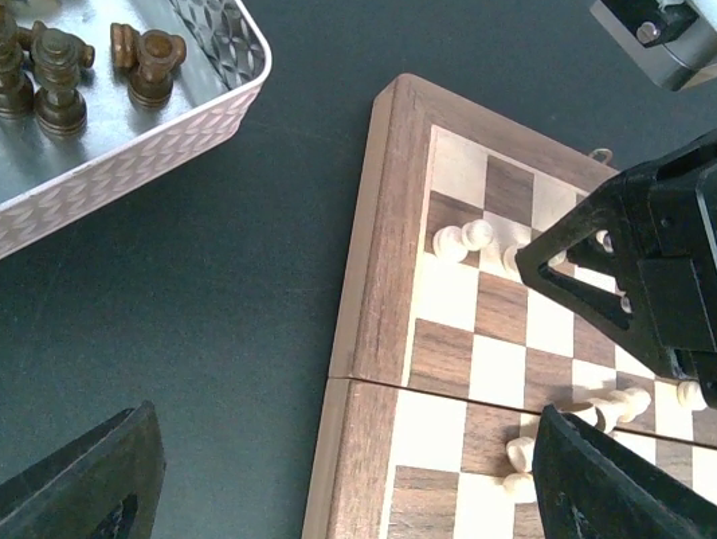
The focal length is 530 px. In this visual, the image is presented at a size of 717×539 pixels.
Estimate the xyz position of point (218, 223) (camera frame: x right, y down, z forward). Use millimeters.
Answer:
(-58, -19, 216)

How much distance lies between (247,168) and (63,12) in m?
0.093

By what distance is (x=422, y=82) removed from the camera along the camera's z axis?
0.248 meters

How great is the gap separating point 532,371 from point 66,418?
0.193m

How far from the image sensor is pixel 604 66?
0.358 metres

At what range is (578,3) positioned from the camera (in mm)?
358

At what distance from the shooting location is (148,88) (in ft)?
0.654

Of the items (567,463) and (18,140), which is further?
(18,140)

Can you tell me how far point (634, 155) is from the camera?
1.163ft

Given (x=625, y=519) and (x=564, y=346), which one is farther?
(x=564, y=346)

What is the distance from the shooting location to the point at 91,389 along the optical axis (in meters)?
0.184

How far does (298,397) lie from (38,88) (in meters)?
0.153

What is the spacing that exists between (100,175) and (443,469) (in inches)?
6.63

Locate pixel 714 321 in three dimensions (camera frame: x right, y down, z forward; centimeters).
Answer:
(9.1, 1.3, 13.5)

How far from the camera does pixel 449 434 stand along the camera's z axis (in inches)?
8.64

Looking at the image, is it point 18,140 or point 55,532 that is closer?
point 55,532

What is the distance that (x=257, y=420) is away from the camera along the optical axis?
0.209m
